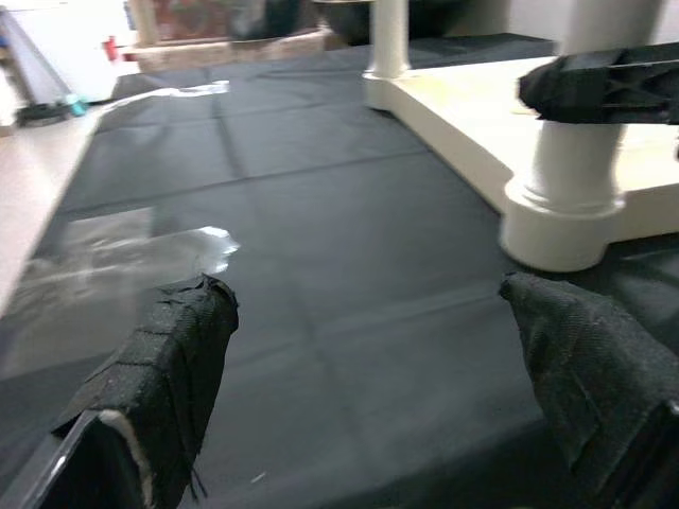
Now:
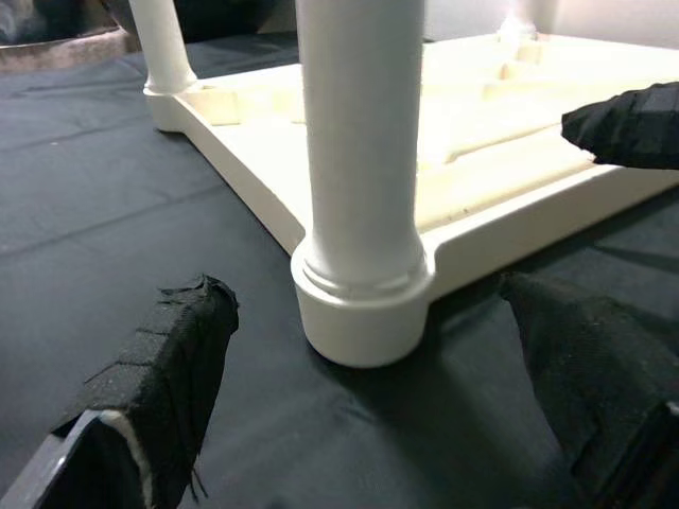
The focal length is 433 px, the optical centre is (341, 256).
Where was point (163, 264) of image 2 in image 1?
[385, 194]
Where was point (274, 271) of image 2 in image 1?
[473, 209]
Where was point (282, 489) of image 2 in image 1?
[486, 326]
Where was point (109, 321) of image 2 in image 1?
[352, 222]
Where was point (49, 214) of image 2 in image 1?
[298, 155]
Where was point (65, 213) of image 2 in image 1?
[308, 155]
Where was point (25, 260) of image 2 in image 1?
[288, 180]
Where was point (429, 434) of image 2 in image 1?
hidden
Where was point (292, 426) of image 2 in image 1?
[492, 297]
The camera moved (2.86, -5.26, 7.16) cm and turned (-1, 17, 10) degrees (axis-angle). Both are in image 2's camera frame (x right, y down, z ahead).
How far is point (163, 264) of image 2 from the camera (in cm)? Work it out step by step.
Match in image 1: (385, 194)
Lens distortion: small
Corrected for the turn = (385, 194) rotated by (1, -17, -10) degrees = (243, 190)
Shift in x = 243 − 163 = 80 px
Pixels from centre = 243 − 341 = -98 px
Depth = (focal length × move right − pixels from centre × move ahead) / shift = (433 × 2.86 − (-98) × 7.16) / 80 = (1238.38 − (-701.68)) / 80 = 1940.06 / 80 = 24.3 cm
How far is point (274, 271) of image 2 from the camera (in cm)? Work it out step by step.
Match in image 1: (473, 209)
Lens distortion: small
Corrected for the turn = (473, 209) rotated by (1, -17, -10) degrees = (331, 193)
Shift in y = 193 − 271 = -78 px
Pixels from centre = 193 − 256 = -63 px
Depth = (focal length × move down − pixels from centre × move ahead) / shift = (433 × (-5.26) − (-63) × 7.16) / (-78) = (-2277.58 − (-451.08)) / (-78) = -1826.5 / (-78) = 23.4 cm
